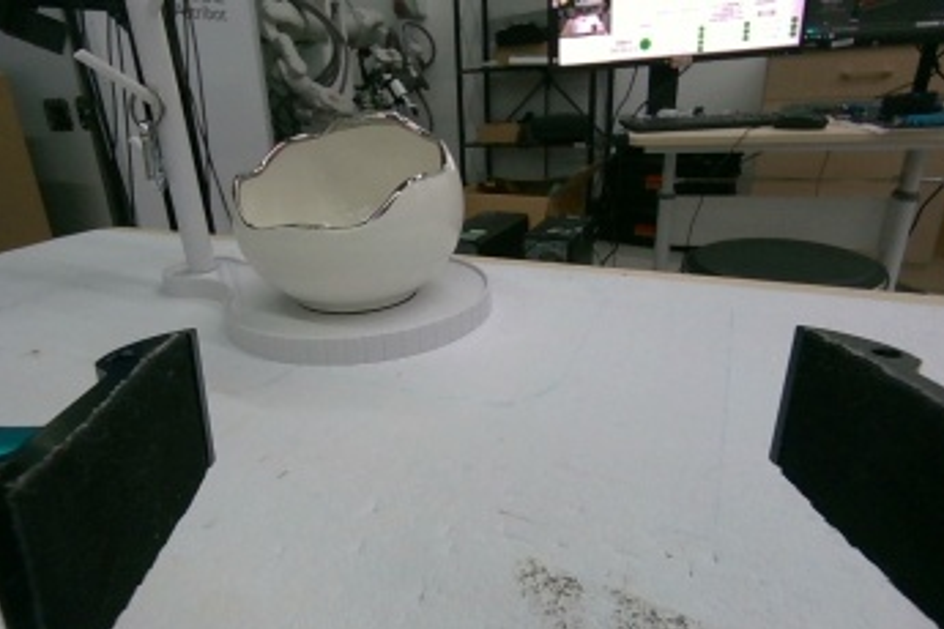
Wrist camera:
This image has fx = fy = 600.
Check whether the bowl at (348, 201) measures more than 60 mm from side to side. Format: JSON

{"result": true}

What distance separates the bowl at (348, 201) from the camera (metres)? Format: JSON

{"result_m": 0.395}

